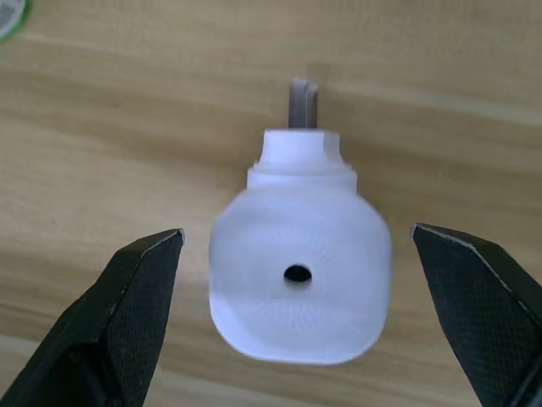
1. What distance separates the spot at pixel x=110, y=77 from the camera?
131 mm.
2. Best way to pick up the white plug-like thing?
Grip the body's sides gently, avoiding the prong.
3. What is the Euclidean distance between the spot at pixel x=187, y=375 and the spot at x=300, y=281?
90 mm.
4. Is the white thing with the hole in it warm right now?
Can't tell its temperature from a photo.
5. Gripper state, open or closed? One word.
Open
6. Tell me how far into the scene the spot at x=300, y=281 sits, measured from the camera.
93 mm.
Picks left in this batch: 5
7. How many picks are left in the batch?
There are 5 picks left in the batch.
